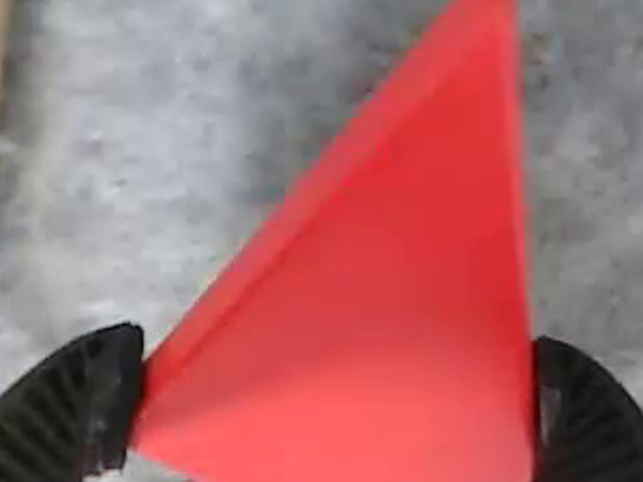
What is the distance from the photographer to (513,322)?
11.1cm

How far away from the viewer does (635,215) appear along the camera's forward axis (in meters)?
0.130

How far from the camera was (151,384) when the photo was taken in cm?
12.1

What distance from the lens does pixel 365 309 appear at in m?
0.110

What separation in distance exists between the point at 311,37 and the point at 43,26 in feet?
0.111

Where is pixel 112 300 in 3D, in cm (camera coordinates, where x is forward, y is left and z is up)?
(14.9, 3.2, -0.9)

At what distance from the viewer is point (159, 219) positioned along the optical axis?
138 mm

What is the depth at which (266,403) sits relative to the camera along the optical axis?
11.9 cm

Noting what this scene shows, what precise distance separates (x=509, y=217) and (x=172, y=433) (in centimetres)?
5.0

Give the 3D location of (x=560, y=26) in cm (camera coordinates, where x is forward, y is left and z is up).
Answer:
(11.4, -2.8, 2.5)

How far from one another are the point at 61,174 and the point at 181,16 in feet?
0.104

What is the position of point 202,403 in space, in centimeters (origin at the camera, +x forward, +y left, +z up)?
(11.8, 1.4, -2.0)

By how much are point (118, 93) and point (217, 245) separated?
0.090 ft

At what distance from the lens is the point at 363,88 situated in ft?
0.399

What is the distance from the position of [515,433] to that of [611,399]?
14 mm

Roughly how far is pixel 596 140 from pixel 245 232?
0.163 feet

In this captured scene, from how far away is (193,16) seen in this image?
0.386ft

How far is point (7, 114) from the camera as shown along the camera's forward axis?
5.08 inches
